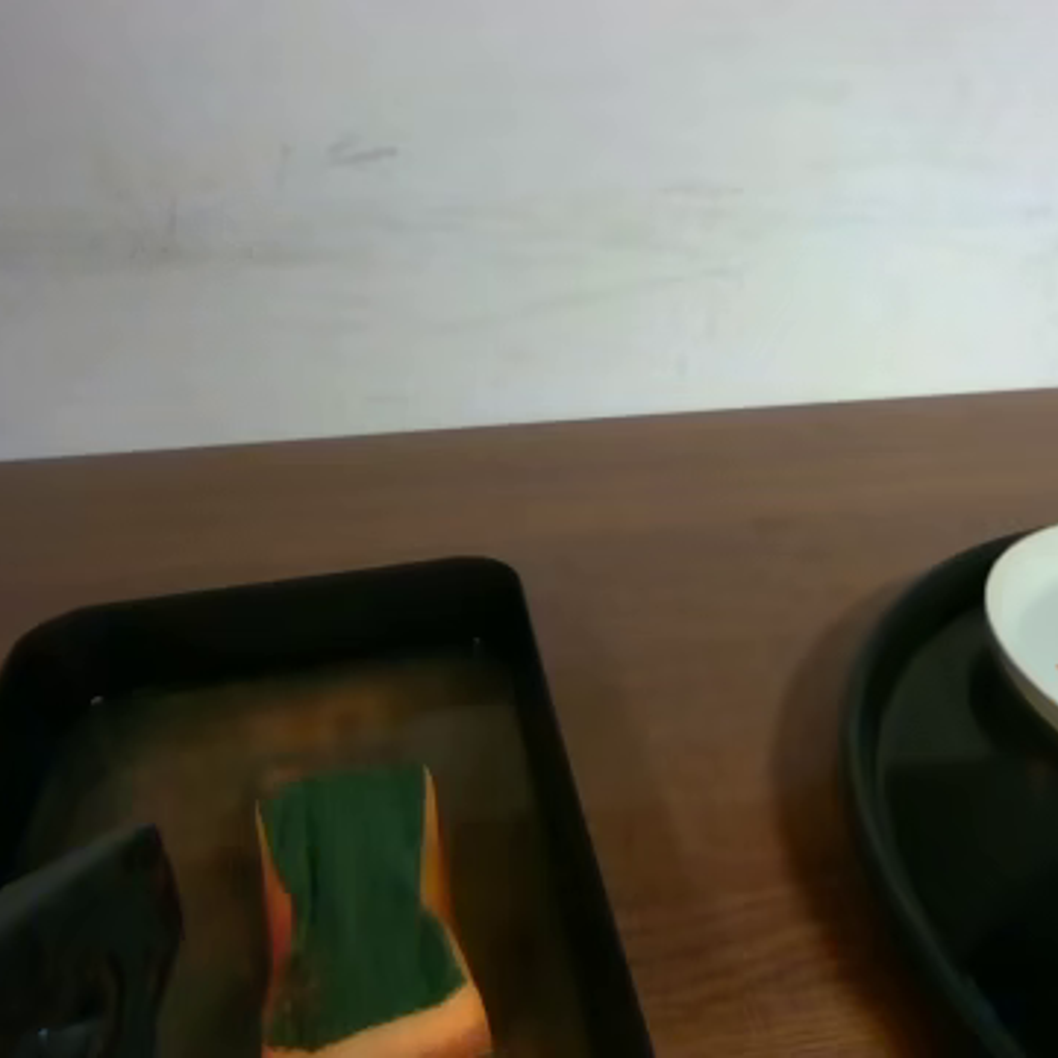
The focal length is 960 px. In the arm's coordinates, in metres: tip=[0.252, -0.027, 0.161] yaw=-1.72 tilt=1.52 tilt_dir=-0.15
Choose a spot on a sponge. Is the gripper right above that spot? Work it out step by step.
Sponge: at (371, 997)
Spot straight below the gripper: below the image
Error right in the image: about -0.069 m
Error up in the image: about 0.081 m
Image right, in the arm's axes = (cos(yaw), sin(yaw)) = (cos(-1.72), sin(-1.72)) = (-0.149, -0.989)
Image up, in the arm's axes = (-sin(yaw), cos(yaw)) = (0.989, -0.149)
Move = error right * image right + error up * image up = -0.069 * (-0.149, -0.989) + 0.081 * (0.989, -0.149) = (0.090, 0.056) m
Target = tip + move = (0.252, -0.027) + (0.090, 0.056) = (0.342, 0.029) m
Distance to move = sqrt(0.090^2 + 0.056^2) = 0.106 m
Lined up (within 0.02 m)? 0.106 >= 0.02, so no
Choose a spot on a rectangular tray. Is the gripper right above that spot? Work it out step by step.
Rectangular tray: at (174, 700)
Spot straight below the gripper: below the image
Error right in the image: about -0.189 m
Error up in the image: about 0.228 m
Image right, in the arm's axes = (cos(yaw), sin(yaw)) = (cos(-1.72), sin(-1.72)) = (-0.149, -0.989)
Image up, in the arm's axes = (-sin(yaw), cos(yaw)) = (0.989, -0.149)
Move = error right * image right + error up * image up = -0.189 * (-0.149, -0.989) + 0.228 * (0.989, -0.149) = (0.254, 0.153) m
Target = tip + move = (0.252, -0.027) + (0.254, 0.153) = (0.506, 0.126) m
Distance to move = sqrt(0.254^2 + 0.153^2) = 0.297 m
Lined up (within 0.02 m)? 0.297 >= 0.02, so no
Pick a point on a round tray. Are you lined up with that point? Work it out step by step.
Round tray: at (991, 812)
Spot straight below the gripper: below the image
Error right in the image: about 0.117 m
Error up in the image: about 0.172 m
Image right, in the arm's axes = (cos(yaw), sin(yaw)) = (cos(-1.72), sin(-1.72)) = (-0.149, -0.989)
Image up, in the arm's axes = (-sin(yaw), cos(yaw)) = (0.989, -0.149)
Move = error right * image right + error up * image up = 0.117 * (-0.149, -0.989) + 0.172 * (0.989, -0.149) = (0.153, -0.141) m
Target = tip + move = (0.252, -0.027) + (0.153, -0.141) = (0.405, -0.168) m
Distance to move = sqrt(0.153^2 + (-0.141)^2) = 0.208 m
Lined up (within 0.02 m)? 0.208 >= 0.02, so no
